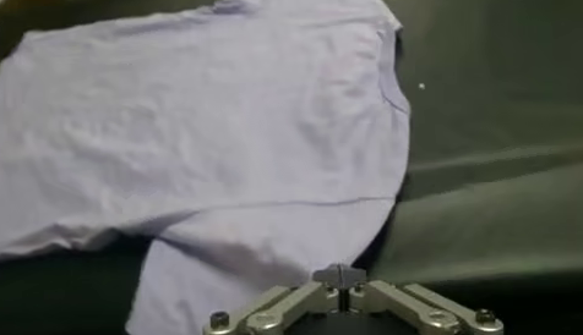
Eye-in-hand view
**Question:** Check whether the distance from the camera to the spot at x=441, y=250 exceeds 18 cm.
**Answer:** yes

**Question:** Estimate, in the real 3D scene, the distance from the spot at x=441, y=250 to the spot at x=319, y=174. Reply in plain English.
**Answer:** A string stretched from the spot at x=441, y=250 to the spot at x=319, y=174 would measure 11.8 cm.

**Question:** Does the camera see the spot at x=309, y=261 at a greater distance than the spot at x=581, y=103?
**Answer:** no

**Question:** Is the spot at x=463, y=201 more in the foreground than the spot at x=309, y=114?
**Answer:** yes

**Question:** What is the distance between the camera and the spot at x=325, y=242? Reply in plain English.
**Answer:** In this image, the depth of the spot at x=325, y=242 is roughly 29.4 cm.

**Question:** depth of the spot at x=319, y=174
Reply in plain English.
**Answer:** As far as I can tell, the spot at x=319, y=174 is 34.4 cm from the camera.

